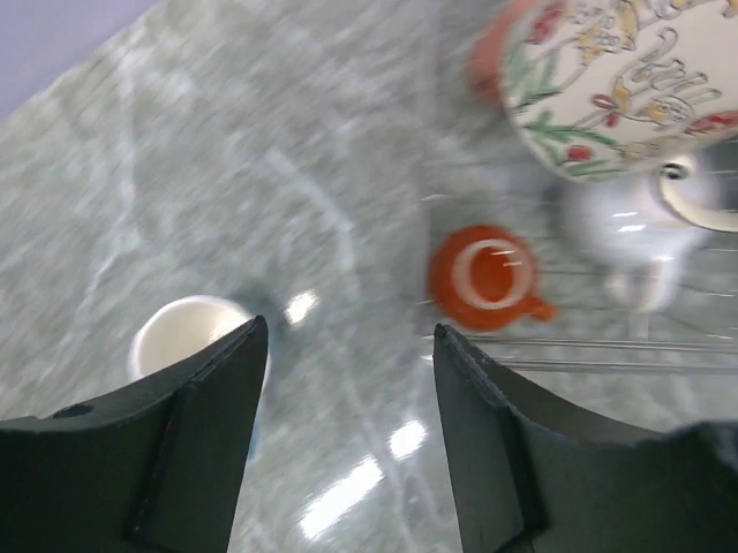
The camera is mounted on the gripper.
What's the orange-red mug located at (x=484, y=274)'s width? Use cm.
Approximately 7.7 cm.
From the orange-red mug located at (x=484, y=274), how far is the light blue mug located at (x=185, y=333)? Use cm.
About 21.0 cm, straight-line.
